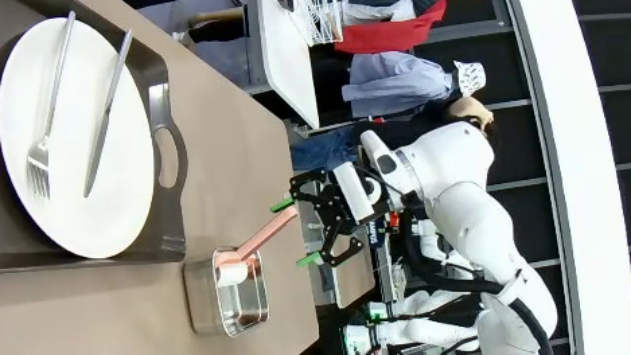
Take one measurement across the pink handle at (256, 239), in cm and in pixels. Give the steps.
True span ≈ 12.9 cm
Opposite edges: (222, 264), (296, 212)
Span in pixels = √((296 − 222)² + (264 − 212)²) = 90 px
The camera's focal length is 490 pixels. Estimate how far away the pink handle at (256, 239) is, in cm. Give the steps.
Distance = focal length × true span ÷ span in pixels = 490 × 12.9 ÷ 90 = 70.2 cm
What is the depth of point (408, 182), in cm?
70.2
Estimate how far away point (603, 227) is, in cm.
433.8
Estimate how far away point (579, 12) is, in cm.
451.5
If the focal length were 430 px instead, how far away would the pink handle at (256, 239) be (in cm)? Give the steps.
Distance = focal length × true span ÷ span in pixels = 430 × 12.9 ÷ 90 = 61.6 cm
